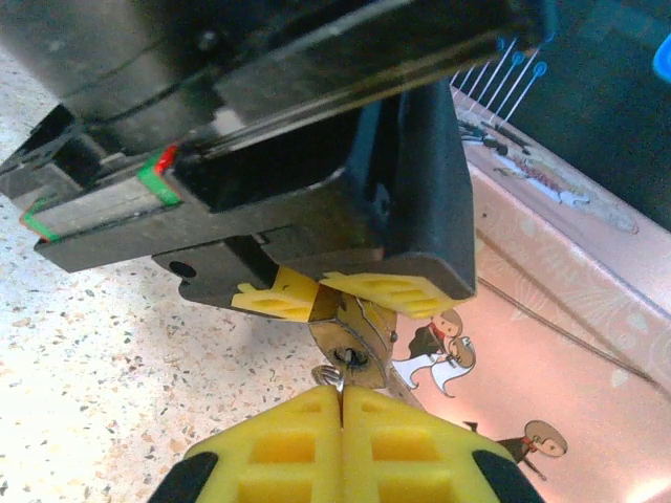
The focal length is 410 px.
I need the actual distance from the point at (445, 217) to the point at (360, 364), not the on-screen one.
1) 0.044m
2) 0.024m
1
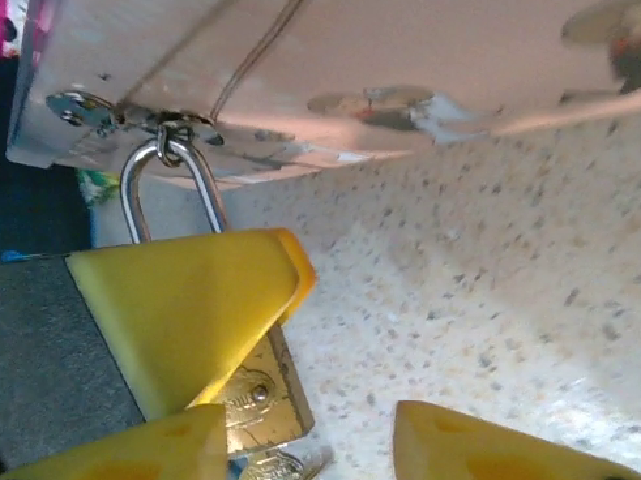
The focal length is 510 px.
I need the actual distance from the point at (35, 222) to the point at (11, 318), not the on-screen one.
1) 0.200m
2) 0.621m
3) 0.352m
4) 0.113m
2
